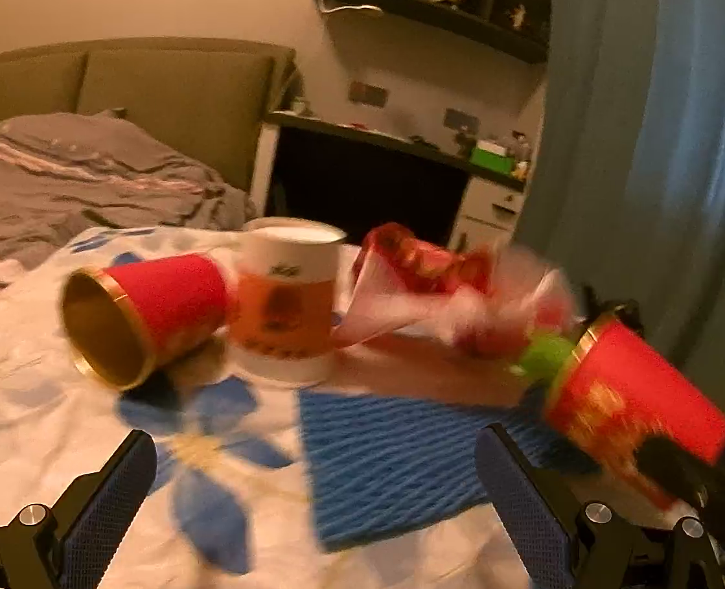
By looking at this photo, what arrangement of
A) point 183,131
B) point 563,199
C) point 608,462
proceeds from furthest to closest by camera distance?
point 183,131 → point 563,199 → point 608,462

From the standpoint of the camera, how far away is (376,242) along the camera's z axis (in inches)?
8.73

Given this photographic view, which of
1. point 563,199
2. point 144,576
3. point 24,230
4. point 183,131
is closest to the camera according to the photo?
point 144,576

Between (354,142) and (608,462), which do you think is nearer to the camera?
(608,462)

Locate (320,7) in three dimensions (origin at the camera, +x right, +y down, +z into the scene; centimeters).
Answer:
(-14.1, -127.6, 140.8)

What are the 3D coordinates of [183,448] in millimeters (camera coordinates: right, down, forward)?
(-79, 68, 154)

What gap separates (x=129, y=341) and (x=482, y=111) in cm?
193.4

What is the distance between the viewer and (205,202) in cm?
111.6

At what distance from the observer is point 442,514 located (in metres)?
0.146

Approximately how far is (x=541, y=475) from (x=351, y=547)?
0.088 meters

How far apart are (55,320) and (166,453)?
0.452ft

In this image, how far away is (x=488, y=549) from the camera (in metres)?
0.136

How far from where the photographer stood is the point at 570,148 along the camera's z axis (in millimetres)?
1065

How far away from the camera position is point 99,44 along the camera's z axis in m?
1.277

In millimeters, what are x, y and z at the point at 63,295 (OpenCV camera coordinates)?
(-161, -3, 170)

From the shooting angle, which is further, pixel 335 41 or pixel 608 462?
pixel 335 41

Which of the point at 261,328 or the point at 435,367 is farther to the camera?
the point at 435,367

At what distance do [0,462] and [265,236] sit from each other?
17.3 cm

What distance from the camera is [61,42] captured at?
4.157 ft

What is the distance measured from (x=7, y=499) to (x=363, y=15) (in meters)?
1.922

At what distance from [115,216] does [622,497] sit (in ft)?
3.206

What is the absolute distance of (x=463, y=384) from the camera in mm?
258

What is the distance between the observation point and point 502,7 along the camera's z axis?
4.376ft
